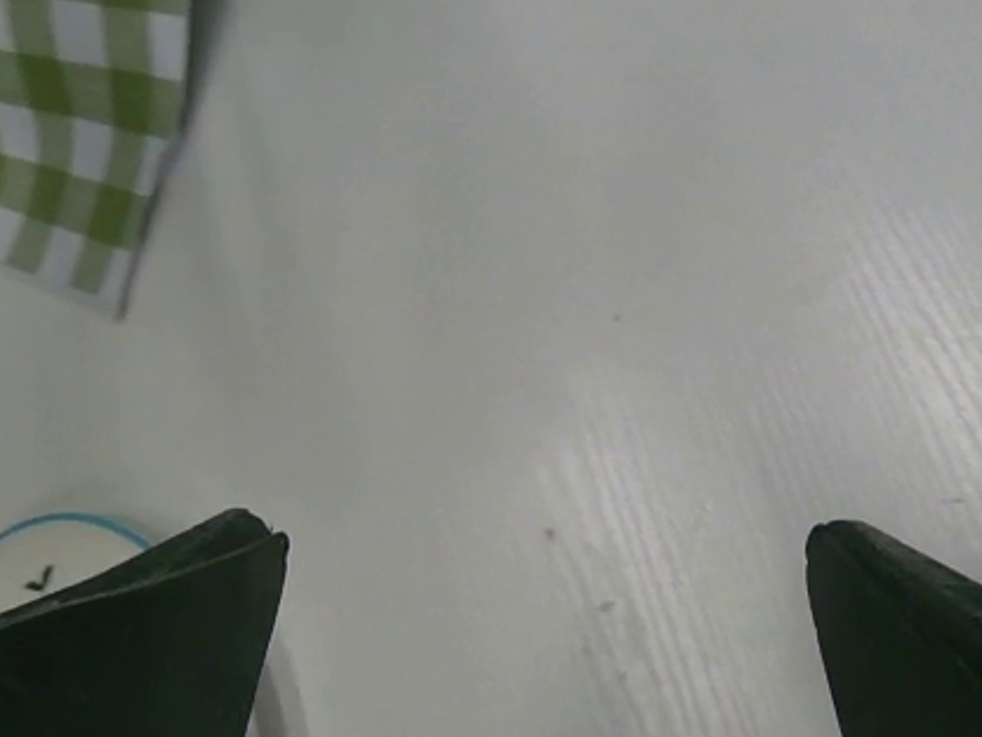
- What about the green-and-white checked cloth @ (1, 3), within 0.7 m of the jaw tips?
- Yes.
